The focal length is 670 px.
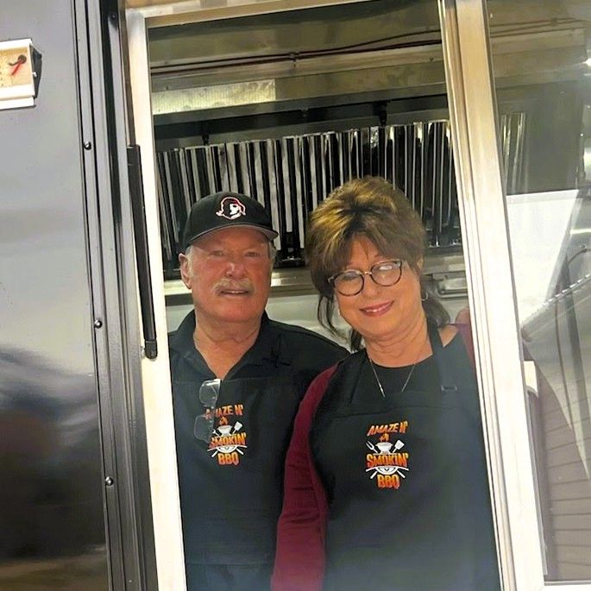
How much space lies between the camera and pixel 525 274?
1.71 metres

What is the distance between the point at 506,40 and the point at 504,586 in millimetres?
1529

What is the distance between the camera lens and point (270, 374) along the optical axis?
2904 mm

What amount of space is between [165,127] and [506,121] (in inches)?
52.0

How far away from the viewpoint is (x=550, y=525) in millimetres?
1402

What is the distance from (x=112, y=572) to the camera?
3.88 ft

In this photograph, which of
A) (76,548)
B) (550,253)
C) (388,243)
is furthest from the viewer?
(388,243)

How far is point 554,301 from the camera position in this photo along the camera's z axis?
2229 mm

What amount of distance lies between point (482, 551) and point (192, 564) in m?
1.02

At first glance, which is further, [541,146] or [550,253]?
[541,146]

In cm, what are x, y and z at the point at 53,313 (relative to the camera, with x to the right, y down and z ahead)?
(-44, 3, 121)

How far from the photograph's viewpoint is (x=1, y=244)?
1.24 meters

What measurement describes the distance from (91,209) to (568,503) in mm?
1335

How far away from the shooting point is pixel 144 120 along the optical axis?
131cm

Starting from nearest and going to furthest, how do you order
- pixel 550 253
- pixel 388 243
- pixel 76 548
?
pixel 76 548
pixel 550 253
pixel 388 243

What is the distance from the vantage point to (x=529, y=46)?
2340mm

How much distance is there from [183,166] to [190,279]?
585 millimetres

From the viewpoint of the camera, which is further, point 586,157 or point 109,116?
point 586,157

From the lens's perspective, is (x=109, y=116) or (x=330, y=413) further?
(x=330, y=413)

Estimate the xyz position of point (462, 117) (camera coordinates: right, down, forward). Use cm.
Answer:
(34, -36, 135)

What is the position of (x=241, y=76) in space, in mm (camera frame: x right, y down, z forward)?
(-220, -887, 2715)

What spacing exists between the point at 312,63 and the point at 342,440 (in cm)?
150

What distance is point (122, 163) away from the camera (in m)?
1.27
